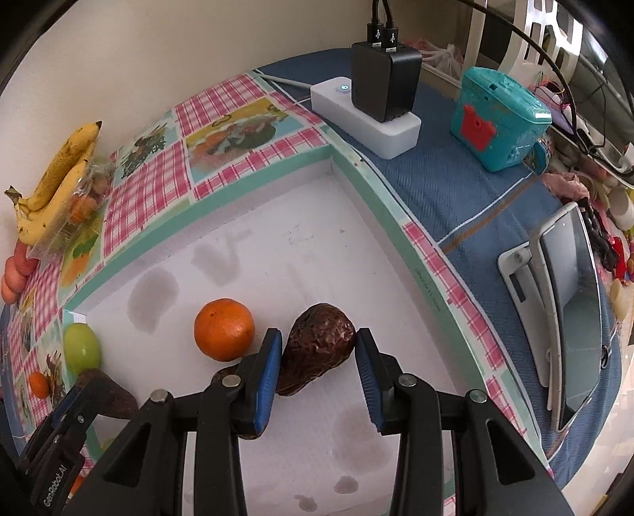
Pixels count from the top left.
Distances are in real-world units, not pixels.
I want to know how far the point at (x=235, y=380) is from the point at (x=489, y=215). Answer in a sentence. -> As the crow flies, the point at (x=235, y=380) to the point at (x=489, y=215) is 20.5cm.
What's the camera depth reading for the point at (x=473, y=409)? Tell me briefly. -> The point at (x=473, y=409) appears at a camera distance of 5.5cm.
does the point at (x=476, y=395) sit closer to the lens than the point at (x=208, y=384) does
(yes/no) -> yes
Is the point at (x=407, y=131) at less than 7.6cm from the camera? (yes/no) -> no
